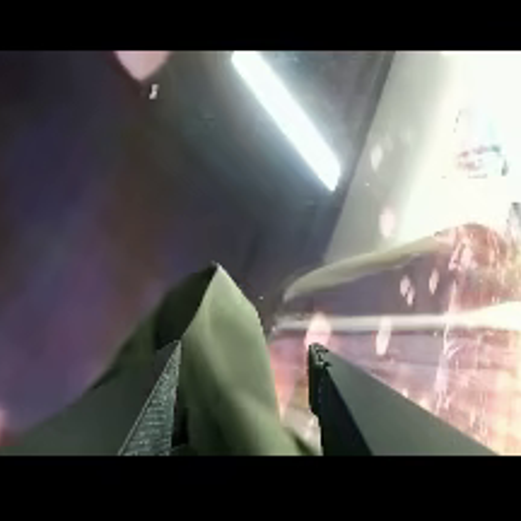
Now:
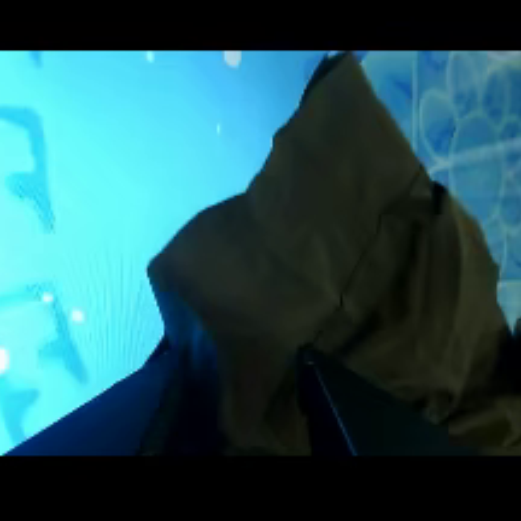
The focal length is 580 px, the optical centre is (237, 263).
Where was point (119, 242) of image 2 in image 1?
out of view
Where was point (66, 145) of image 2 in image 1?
out of view
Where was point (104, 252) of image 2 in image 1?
out of view
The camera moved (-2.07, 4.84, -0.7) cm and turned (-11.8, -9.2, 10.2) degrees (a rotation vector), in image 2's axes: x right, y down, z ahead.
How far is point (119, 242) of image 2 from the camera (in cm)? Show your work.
Same point in image 1: out of view, so can't triangulate
Estimated depth ≈ 21.7 cm
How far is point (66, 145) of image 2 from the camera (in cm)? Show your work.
Same point in image 1: out of view, so can't triangulate
Estimated depth ≈ 20.4 cm
